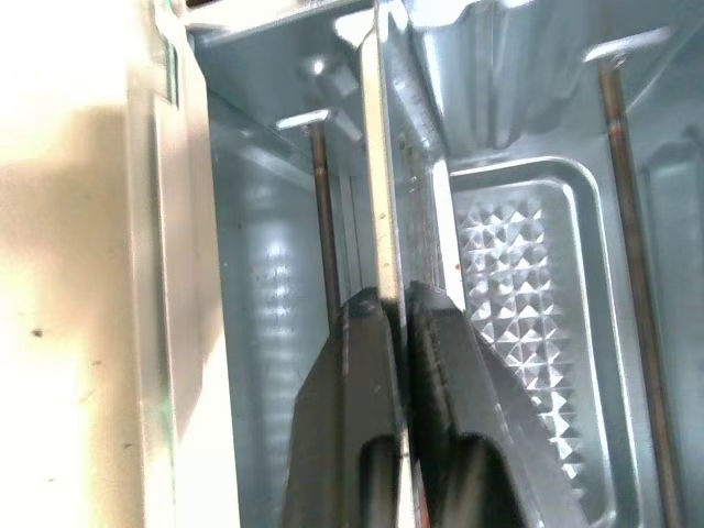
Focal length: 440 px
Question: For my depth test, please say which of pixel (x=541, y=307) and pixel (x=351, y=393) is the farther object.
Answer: pixel (x=541, y=307)

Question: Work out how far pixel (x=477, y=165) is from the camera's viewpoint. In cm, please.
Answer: 25.5

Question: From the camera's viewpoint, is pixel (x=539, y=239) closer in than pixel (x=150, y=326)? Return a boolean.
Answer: False

